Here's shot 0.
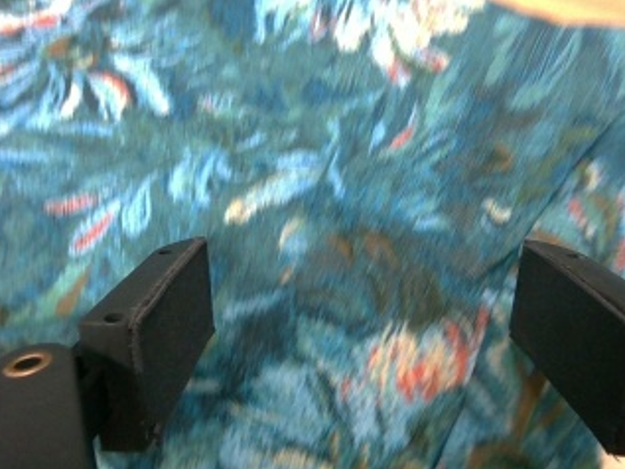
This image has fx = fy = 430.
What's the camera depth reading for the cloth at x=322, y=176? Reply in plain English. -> The camera is 13.1 centimeters from the cloth at x=322, y=176.
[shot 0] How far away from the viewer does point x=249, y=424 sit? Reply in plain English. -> Approximately 9.8 centimeters.
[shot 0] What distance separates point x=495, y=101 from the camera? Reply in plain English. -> 12.9 centimeters or so.
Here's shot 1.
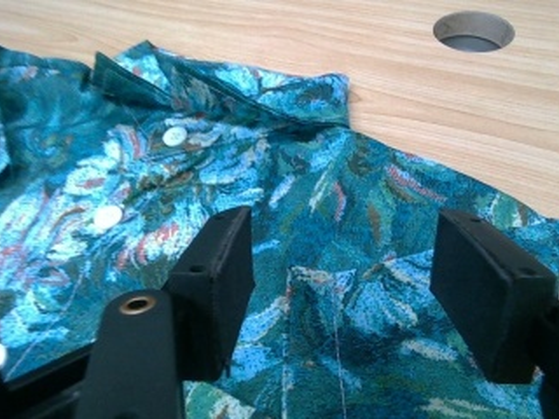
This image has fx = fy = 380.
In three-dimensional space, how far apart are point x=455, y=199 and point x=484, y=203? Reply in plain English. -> 1.1 centimeters
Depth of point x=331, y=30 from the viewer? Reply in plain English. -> I'd say 25.8 centimeters.
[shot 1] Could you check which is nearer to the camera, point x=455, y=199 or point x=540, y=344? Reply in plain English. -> The closer one is point x=540, y=344.
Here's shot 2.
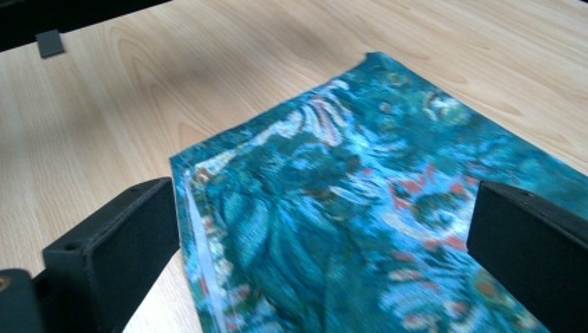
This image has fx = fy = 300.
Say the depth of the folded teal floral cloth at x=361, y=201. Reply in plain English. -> That's 18.3 centimeters.
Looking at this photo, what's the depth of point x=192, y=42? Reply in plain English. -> Close to 29.9 centimeters.
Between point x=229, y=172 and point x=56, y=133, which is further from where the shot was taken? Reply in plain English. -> I'd go with point x=56, y=133.
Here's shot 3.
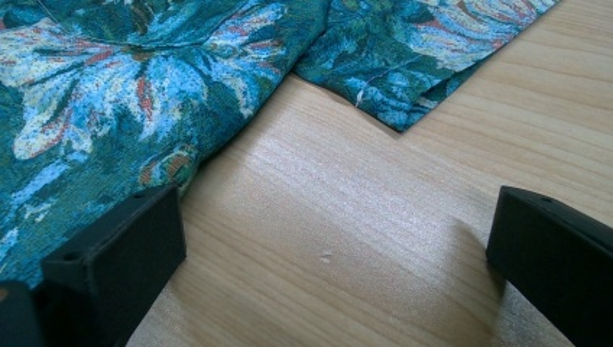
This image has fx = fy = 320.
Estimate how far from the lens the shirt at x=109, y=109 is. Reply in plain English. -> It's 10.7 centimeters away.
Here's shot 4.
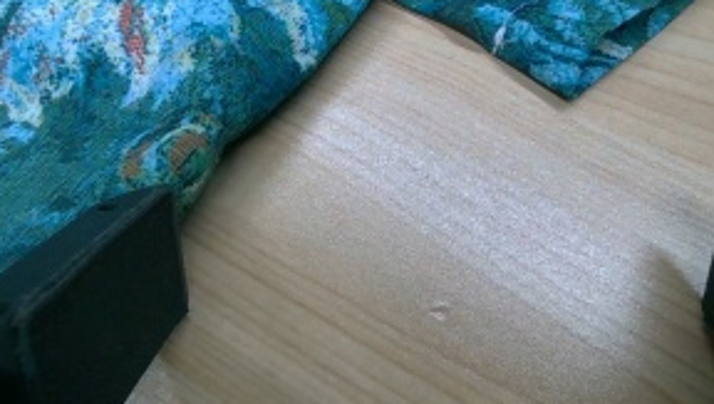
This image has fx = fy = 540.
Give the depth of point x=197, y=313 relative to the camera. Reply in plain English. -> Approximately 9.8 centimeters.
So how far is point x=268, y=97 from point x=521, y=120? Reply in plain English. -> ~5.2 centimeters
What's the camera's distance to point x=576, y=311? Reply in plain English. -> Looks like 9.4 centimeters.
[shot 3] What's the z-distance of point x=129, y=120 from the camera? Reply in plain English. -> Looks like 10.5 centimeters.
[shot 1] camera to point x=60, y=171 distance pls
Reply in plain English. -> Depth: 20.5 centimeters.
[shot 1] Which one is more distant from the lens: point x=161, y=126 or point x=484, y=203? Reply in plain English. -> The farther one is point x=161, y=126.
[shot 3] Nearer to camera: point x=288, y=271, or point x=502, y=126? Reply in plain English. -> Point x=288, y=271 is closer.
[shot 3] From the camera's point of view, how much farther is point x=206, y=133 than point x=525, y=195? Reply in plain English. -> 2.5 centimeters more distance.
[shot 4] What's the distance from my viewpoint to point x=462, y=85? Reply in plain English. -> Depth: 11.4 centimeters.
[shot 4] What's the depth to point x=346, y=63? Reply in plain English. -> Approximately 11.9 centimeters.
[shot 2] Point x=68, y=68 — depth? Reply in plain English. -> Estimated at 27.5 centimeters.
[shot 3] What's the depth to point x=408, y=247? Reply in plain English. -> 9.6 centimeters or so.
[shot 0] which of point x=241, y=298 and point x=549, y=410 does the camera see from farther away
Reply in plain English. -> It would be point x=241, y=298.
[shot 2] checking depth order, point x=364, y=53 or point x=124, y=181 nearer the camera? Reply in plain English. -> Point x=124, y=181 is the nearer one.
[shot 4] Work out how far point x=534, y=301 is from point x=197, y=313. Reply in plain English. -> My estimate is 5.9 centimeters.
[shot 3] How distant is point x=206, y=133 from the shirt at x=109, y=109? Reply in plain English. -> 3.8 centimeters or so.
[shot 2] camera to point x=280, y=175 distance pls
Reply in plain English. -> Maybe 19.3 centimeters.
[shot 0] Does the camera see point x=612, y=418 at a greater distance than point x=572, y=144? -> No.
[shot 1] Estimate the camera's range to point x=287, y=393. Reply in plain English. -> Roughly 12.4 centimeters.
